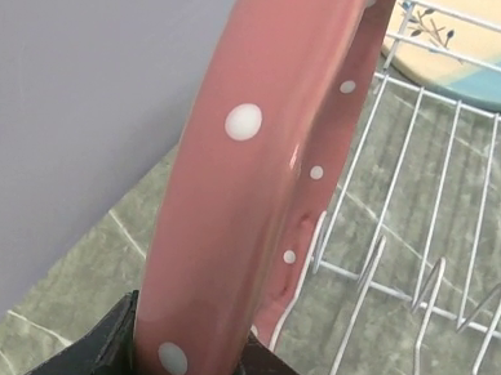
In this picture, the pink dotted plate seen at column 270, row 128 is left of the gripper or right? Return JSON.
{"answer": "right"}
